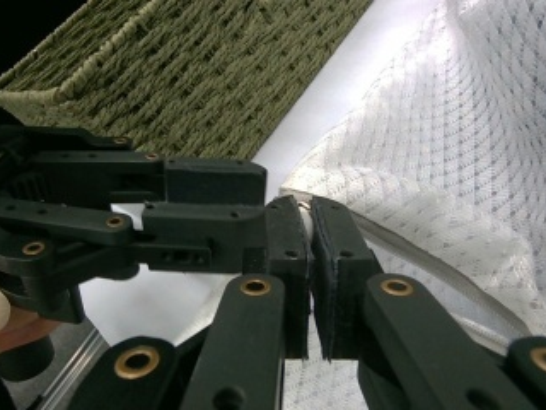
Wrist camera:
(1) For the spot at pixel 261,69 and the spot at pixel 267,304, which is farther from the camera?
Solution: It would be the spot at pixel 261,69.
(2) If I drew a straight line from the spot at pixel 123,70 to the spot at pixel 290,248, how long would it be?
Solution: Best guess: 177 mm.
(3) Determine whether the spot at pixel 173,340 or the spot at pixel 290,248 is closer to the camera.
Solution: It looks like the spot at pixel 290,248 is nearer.
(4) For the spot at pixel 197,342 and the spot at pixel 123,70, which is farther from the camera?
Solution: My answer is the spot at pixel 123,70.
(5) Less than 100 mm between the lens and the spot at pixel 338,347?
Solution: Yes.
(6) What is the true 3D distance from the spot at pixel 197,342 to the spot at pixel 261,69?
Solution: Straight line: 239 mm.
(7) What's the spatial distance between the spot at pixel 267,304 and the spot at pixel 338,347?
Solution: That's roughly 22 mm.
